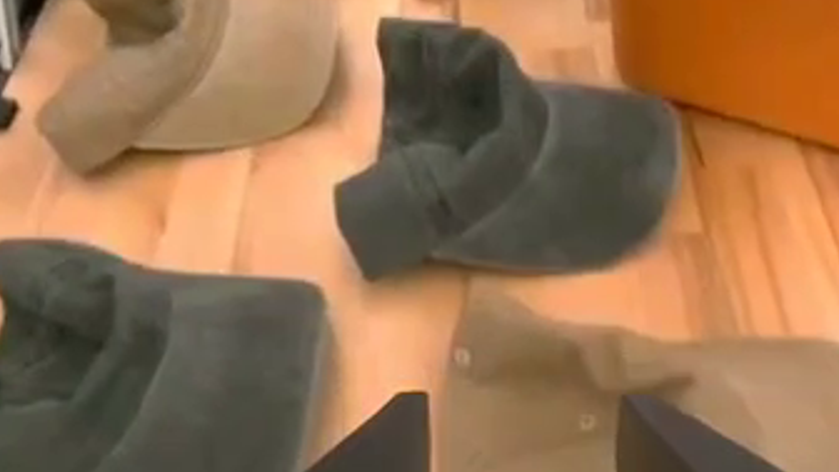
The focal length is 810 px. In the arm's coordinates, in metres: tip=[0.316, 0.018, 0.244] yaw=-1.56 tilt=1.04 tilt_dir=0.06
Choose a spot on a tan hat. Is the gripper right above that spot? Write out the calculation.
Tan hat: at (802, 398)
Spot straight below the gripper: below the image
Error right in the image ~ 0.123 m
Error up in the image ~ 0.128 m
Image right, in the arm's axes = (cos(yaw), sin(yaw)) = (cos(-1.56), sin(-1.56)) = (0.011, -1.000)
Image up, in the arm's axes = (-sin(yaw), cos(yaw)) = (1.000, 0.011)
Move = error right * image right + error up * image up = 0.123 * (0.011, -1.000) + 0.128 * (1.000, 0.011) = (0.129, -0.122) m
Goal = tip + move = (0.316, 0.018) + (0.129, -0.122) = (0.445, -0.104) m
Distance to move = sqrt(0.129**2 + (-0.122)**2) = 0.178 m
Lined up (within 0.02 m)? 0.178 >= 0.02, so no
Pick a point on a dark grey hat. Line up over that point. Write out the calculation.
Dark grey hat: at (131, 420)
Spot straight below the gripper: below the image
Error right in the image ~ -0.177 m
Error up in the image ~ 0.131 m
Image right, in the arm's axes = (cos(yaw), sin(yaw)) = (cos(-1.56), sin(-1.56)) = (0.011, -1.000)
Image up, in the arm's axes = (-sin(yaw), cos(yaw)) = (1.000, 0.011)
Move = error right * image right + error up * image up = -0.177 * (0.011, -1.000) + 0.131 * (1.000, 0.011) = (0.129, 0.178) m
Goal = tip + move = (0.316, 0.018) + (0.129, 0.178) = (0.445, 0.196) m
Distance to move = sqrt(0.129**2 + 0.178**2) = 0.220 m
Lined up before the move (within 0.02 m)? 0.220 >= 0.02, so no
